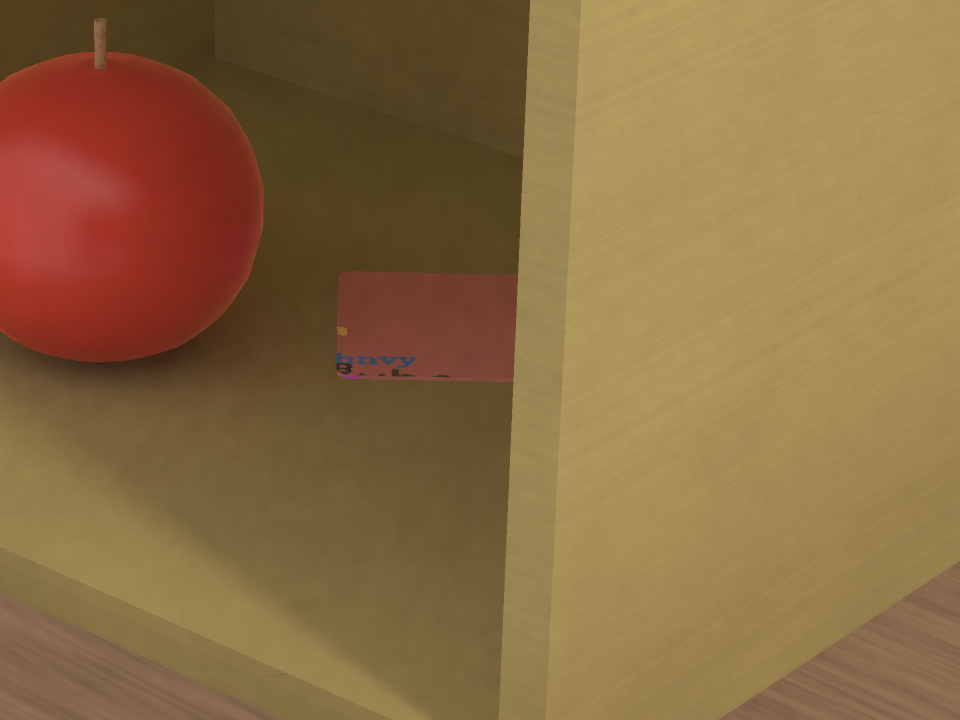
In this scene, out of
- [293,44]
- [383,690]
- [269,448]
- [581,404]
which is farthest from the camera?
[293,44]

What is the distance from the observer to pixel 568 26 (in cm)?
57.9

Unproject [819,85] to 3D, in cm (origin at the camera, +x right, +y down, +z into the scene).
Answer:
(5.8, -4.7, 64.0)

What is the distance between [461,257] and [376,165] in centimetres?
5.7

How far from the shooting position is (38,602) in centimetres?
70.5

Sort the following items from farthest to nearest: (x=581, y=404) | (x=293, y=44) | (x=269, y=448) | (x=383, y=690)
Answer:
(x=293, y=44)
(x=269, y=448)
(x=383, y=690)
(x=581, y=404)

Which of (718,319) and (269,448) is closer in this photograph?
(718,319)

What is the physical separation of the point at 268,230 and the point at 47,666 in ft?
0.613

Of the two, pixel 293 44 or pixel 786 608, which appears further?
pixel 293 44

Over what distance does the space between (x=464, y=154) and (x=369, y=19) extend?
0.044 metres

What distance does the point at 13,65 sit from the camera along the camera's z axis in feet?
2.923

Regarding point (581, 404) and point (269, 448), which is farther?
point (269, 448)

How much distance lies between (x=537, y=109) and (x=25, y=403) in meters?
0.208

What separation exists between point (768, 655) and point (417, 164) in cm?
23.6

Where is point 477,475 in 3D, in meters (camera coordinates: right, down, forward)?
(0.000, 0.023, 0.741)

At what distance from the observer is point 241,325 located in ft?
2.630

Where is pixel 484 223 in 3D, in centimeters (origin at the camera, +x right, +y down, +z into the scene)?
(0.1, -3.1, 85.7)

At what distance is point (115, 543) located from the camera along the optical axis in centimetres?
71.0

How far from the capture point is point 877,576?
711 millimetres

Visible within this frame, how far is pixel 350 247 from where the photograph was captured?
2.763 feet

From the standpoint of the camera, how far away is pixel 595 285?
0.603 meters

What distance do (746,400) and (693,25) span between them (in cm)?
7.9

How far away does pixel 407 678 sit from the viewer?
2.189 ft
